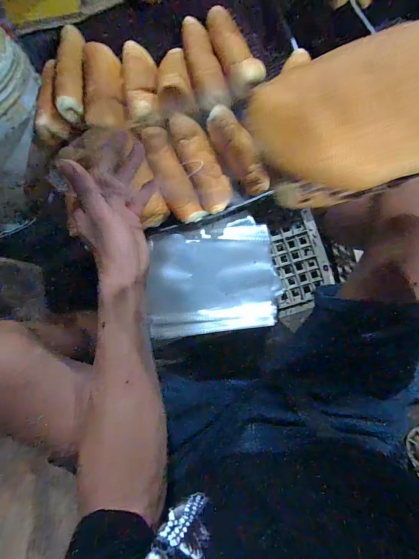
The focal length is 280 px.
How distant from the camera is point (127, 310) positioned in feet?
0.937

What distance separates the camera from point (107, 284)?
10.73 inches

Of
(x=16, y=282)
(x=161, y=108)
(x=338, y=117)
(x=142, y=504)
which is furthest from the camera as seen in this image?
(x=16, y=282)

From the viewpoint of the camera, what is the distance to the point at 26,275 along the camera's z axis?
1.580 ft

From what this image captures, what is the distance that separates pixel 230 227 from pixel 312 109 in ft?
1.045

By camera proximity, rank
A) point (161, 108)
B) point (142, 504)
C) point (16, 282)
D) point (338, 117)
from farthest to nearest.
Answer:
point (16, 282), point (161, 108), point (142, 504), point (338, 117)

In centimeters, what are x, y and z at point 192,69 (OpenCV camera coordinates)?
(-2.7, -32.0, 42.7)

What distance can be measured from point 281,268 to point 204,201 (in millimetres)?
189

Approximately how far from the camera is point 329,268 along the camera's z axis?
0.514 metres

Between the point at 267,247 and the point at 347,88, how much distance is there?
1.050ft

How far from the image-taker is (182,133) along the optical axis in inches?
16.35

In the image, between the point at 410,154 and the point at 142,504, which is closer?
the point at 410,154

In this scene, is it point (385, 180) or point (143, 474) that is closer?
point (385, 180)

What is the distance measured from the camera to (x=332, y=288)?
1.671 feet

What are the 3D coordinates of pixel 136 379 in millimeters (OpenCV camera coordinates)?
(-74, 101, 284)

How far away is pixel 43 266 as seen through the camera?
0.517 metres

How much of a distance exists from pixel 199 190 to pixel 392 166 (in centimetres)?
31.3

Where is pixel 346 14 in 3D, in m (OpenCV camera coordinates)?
(0.279, -0.538, 0.569)

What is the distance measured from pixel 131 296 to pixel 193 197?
0.223 m

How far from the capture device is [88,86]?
425mm

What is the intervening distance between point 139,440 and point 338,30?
0.823 m

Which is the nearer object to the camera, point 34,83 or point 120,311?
point 120,311

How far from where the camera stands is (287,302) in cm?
51.2
